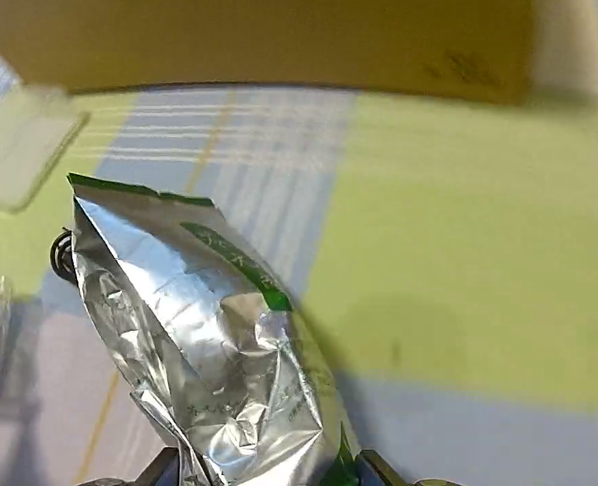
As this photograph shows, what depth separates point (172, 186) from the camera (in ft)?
0.842

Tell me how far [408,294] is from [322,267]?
0.125 ft

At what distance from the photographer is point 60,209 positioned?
266mm

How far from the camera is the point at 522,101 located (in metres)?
0.242

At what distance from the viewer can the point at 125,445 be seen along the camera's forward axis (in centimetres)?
19.3

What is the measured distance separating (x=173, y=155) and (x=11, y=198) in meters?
0.110

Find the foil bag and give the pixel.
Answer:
(229, 384)

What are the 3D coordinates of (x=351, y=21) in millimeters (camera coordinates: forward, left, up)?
(233, -26, 109)

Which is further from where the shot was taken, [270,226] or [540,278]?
[270,226]

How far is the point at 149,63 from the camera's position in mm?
294

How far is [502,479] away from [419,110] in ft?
0.582

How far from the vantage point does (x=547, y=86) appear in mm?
247

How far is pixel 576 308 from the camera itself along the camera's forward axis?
18.8cm

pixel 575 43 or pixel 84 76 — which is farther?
pixel 84 76

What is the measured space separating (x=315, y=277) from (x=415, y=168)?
7.2 centimetres

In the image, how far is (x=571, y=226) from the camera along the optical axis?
0.206m

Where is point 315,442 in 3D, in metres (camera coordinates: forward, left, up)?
(0.111, -0.004, -0.045)

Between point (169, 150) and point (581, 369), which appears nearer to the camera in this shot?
point (581, 369)
